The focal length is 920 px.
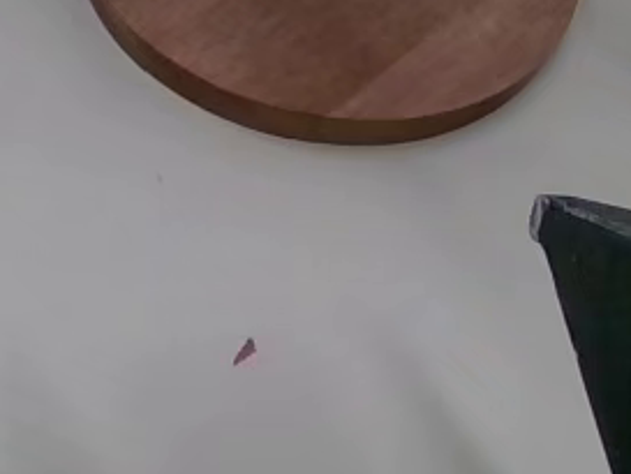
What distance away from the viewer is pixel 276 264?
202mm

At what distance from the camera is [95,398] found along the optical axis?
176 mm

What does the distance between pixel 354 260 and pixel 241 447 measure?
0.051 meters

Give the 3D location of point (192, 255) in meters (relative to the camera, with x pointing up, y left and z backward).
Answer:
(-0.004, 0.027, -0.198)

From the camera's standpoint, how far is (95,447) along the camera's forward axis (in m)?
0.171

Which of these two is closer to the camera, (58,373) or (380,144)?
(58,373)

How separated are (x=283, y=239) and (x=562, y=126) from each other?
0.081 m

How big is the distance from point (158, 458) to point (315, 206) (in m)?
0.069

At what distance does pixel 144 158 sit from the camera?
0.208 meters

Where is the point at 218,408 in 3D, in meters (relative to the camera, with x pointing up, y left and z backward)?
(-0.033, 0.019, -0.182)

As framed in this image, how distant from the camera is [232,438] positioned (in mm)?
179

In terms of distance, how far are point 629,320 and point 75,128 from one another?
14.6 centimetres

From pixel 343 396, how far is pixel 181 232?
4.8 centimetres

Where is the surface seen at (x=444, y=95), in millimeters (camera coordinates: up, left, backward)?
(34, -30, -224)

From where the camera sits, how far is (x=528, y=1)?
0.244m

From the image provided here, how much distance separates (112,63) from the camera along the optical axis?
21.9cm

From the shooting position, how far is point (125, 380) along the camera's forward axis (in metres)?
0.180

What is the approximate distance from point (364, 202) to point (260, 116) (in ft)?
0.102

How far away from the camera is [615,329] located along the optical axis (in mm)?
95
